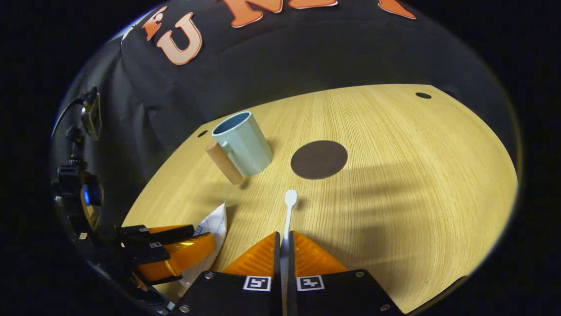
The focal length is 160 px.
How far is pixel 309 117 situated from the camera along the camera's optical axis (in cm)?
38.8

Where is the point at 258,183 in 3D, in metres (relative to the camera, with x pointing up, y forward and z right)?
(-0.047, 0.257, -0.036)

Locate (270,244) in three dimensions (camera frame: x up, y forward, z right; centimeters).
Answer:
(-8.2, 11.5, -0.8)

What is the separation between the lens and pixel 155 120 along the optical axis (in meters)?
0.685

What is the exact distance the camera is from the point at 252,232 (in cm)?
18.3

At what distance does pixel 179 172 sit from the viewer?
43.2cm

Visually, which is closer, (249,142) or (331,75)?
(249,142)

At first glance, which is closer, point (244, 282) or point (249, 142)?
point (244, 282)

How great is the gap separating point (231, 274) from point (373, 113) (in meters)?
0.394

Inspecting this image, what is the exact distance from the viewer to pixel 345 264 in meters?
0.112

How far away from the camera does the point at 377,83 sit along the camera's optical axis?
0.425 meters

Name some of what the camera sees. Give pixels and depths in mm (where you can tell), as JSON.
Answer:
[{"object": "desk", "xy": [409, 182], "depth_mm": 152}, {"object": "toothbrush", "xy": [288, 216]}]

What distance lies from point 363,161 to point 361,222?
0.351 feet

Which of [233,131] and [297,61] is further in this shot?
[297,61]

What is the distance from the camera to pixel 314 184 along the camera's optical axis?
21.3 centimetres

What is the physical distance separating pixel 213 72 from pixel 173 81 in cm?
26.4

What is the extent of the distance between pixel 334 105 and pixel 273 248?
16.23 inches

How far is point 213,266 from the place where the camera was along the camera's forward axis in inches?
5.85
